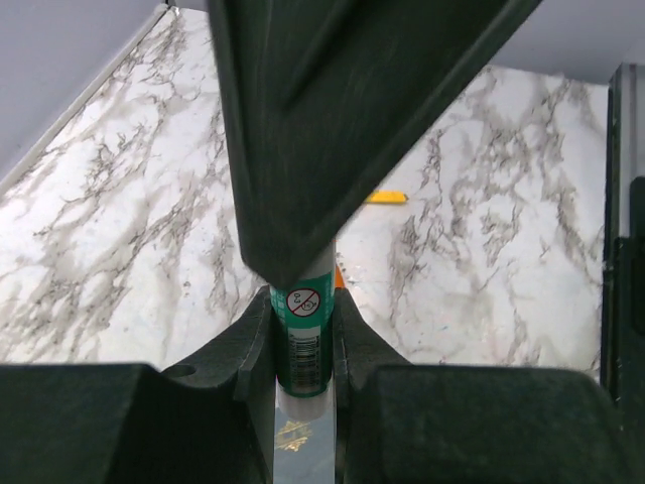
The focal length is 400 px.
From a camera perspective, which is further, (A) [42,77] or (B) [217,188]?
(A) [42,77]

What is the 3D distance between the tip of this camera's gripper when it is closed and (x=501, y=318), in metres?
0.315

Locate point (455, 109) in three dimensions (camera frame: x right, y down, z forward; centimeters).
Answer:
(17.8, -18.9, 54.1)

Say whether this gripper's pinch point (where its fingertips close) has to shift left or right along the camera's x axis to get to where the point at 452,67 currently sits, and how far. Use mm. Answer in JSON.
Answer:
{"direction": "right", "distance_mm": 27}

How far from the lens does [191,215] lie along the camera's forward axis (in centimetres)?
47.2

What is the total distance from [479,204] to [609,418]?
18.32 inches

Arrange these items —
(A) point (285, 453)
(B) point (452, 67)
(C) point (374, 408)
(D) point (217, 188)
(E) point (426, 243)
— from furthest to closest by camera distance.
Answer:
(D) point (217, 188) > (E) point (426, 243) > (A) point (285, 453) > (B) point (452, 67) > (C) point (374, 408)

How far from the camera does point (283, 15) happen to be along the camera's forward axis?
6.7cm

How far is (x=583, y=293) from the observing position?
0.407 metres

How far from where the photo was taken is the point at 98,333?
1.330 feet

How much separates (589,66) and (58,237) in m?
0.757

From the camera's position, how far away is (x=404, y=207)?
1.531 ft

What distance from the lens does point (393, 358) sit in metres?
0.082

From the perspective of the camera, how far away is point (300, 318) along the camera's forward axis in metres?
0.110

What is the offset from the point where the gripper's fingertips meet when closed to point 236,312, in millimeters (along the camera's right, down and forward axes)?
(-87, 49, 263)

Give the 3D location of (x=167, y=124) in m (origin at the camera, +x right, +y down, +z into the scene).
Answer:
(-0.220, -0.170, 0.547)

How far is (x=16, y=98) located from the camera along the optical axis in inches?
20.28

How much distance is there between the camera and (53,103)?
561 mm

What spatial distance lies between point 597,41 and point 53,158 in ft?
2.504

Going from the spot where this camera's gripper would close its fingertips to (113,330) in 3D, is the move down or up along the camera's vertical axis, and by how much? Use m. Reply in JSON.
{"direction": "down", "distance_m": 0.068}

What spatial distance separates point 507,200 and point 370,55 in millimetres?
450

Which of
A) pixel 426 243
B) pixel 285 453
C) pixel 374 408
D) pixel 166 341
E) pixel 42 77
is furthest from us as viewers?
pixel 42 77

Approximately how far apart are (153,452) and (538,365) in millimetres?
418

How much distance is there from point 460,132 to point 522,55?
0.192m

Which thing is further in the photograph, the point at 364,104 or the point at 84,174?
the point at 84,174

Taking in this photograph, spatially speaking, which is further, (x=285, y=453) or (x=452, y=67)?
(x=285, y=453)

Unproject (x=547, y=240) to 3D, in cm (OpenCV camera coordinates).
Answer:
(24.8, -0.7, 43.9)
